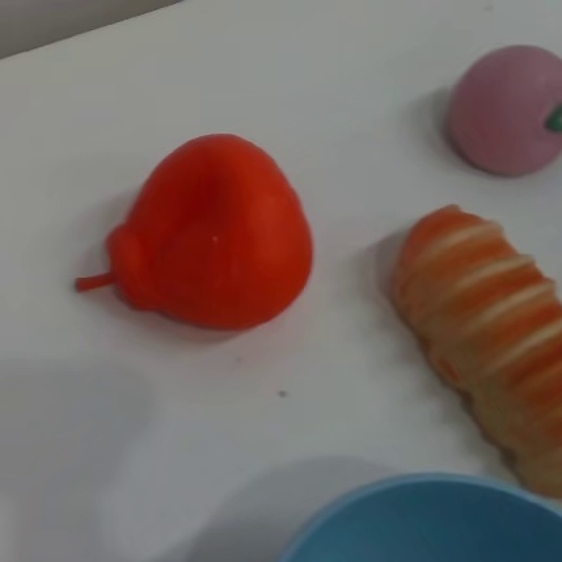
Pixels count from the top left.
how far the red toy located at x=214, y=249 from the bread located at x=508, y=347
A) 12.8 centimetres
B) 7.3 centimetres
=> A)
